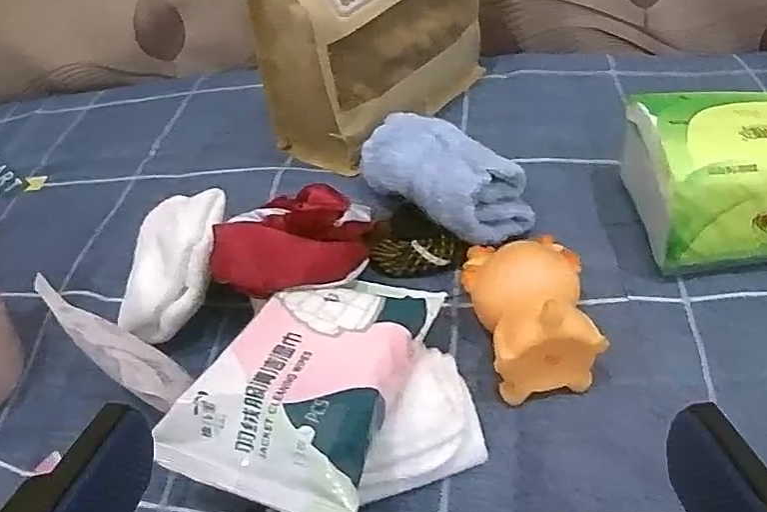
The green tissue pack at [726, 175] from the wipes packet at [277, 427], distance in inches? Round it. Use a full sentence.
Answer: Measured point to point, the green tissue pack at [726, 175] and the wipes packet at [277, 427] are 9 inches apart.
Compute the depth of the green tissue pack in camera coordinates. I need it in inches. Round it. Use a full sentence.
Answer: From the viewpoint of this photo, the green tissue pack is 11 inches away.
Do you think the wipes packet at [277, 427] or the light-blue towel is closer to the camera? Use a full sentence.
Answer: Looking at the wipes packet at [277, 427] and the light-blue towel, what sits nearer the lens is the wipes packet.
